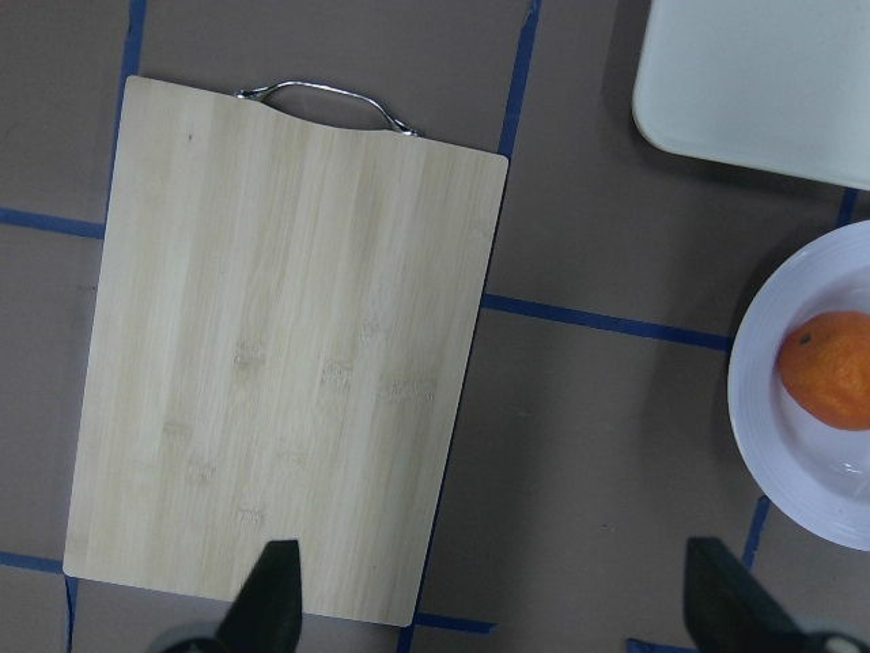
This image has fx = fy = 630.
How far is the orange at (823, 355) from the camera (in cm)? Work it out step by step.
True size ≈ 7.1 cm
Endpoints: (823, 313), (823, 421)
Apparent size = 421 − 313 = 108 px
Depth = focal length × true size ÷ apparent size = 630 × 7.1 ÷ 108 = 41.4 cm
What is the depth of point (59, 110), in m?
0.390
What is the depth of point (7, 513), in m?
0.428
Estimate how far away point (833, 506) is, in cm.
43.9
